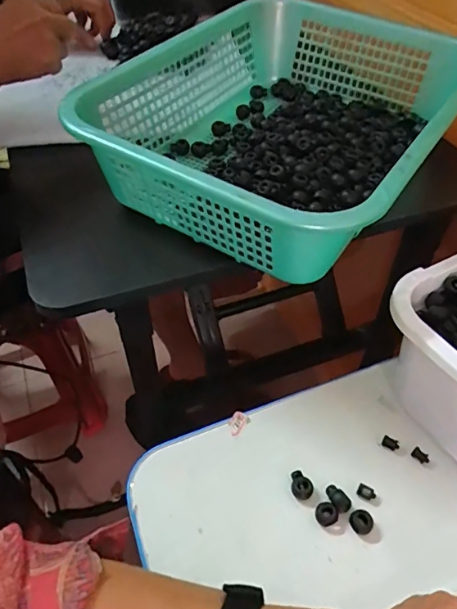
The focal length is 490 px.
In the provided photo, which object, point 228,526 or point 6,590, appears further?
point 228,526

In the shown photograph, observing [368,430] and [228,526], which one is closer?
[228,526]

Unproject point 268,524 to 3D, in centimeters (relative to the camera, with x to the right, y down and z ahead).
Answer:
(3.2, 17.6, 39.1)

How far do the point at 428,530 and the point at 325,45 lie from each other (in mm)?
561

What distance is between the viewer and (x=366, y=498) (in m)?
0.399

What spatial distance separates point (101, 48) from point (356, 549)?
0.712 m

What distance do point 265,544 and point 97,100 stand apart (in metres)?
0.413

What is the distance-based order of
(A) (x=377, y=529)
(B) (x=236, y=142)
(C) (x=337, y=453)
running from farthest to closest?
(B) (x=236, y=142)
(C) (x=337, y=453)
(A) (x=377, y=529)

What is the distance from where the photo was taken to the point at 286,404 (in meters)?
0.457

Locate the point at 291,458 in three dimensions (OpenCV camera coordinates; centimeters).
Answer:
(5.4, 13.4, 42.4)

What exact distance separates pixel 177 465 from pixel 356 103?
0.476m

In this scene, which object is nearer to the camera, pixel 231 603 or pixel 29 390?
pixel 231 603

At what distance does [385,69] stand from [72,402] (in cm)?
85.2

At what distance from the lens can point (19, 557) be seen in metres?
0.290

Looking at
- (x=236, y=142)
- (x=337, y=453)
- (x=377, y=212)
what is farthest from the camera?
(x=236, y=142)

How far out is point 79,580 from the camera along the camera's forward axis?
28.2 centimetres

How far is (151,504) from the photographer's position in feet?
1.309

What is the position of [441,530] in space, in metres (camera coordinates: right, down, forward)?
(0.167, 0.176, 0.382)

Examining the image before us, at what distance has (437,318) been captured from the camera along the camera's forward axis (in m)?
0.399

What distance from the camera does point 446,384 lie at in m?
0.426

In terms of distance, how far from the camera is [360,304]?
655 millimetres

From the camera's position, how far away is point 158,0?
2.617 ft

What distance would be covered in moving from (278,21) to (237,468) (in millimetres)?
527
